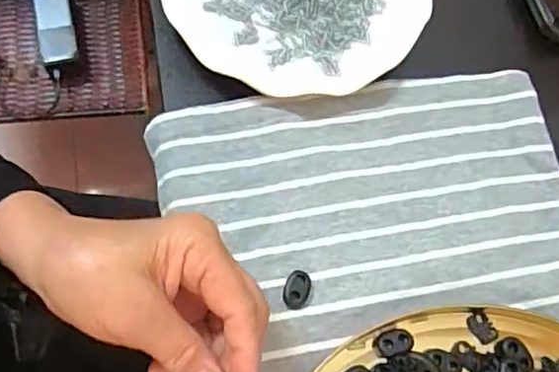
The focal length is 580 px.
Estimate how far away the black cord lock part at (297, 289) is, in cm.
34.3
